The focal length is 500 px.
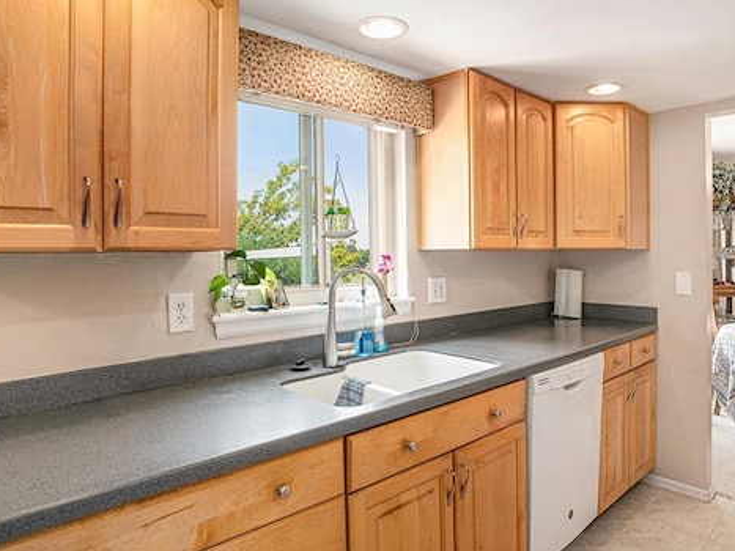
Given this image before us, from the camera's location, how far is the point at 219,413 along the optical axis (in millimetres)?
1343

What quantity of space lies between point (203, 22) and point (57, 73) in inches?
15.7

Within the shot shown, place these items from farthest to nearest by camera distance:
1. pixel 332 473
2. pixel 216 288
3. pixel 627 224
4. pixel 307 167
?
pixel 627 224 → pixel 307 167 → pixel 216 288 → pixel 332 473

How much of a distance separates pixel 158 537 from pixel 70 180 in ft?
2.57

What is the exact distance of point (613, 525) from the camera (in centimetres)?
232

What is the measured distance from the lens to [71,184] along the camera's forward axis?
3.92 ft

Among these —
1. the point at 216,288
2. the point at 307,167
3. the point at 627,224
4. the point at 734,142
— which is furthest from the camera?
the point at 734,142

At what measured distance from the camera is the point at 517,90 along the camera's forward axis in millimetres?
2305

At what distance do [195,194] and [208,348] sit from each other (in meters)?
0.56

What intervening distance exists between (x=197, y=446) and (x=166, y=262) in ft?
2.27

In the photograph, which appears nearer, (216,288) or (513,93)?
(216,288)

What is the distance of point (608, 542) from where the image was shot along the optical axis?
7.19 ft

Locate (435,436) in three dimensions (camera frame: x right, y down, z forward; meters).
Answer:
(0.20, 0.47, 1.49)

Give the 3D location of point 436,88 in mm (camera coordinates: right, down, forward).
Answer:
(311, -828, 2194)

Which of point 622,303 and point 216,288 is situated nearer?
point 216,288

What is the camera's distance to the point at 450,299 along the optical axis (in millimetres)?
2461

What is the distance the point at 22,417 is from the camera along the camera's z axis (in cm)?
136

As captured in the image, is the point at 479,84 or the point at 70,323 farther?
the point at 479,84

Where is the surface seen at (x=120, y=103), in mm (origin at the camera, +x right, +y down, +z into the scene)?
(-587, -414, 1251)

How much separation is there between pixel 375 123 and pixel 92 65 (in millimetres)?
1189

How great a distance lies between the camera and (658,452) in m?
2.68

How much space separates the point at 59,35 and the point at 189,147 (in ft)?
1.15

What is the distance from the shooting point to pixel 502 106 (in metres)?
2.23
